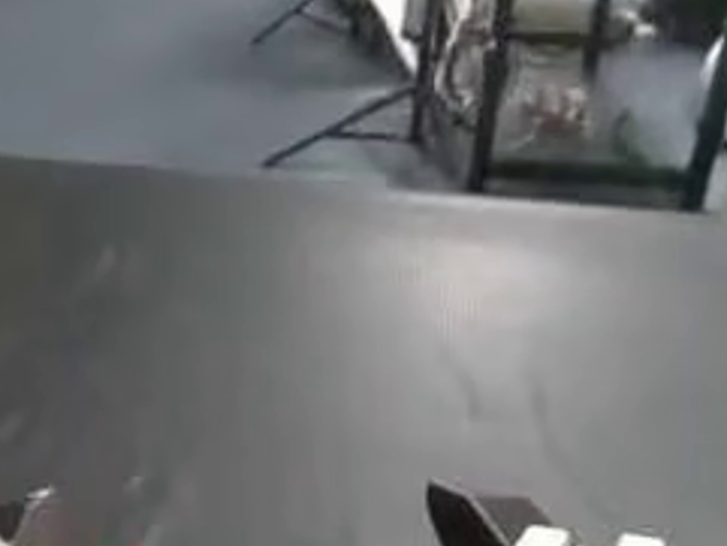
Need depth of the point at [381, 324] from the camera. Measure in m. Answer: About 0.47 m
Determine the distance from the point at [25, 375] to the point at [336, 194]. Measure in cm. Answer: About 23 cm
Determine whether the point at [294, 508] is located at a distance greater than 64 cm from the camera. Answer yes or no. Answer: No
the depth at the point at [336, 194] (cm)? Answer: About 58 cm
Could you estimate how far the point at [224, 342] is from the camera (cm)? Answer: About 44 cm
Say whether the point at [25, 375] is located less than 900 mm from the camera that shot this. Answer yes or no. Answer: Yes
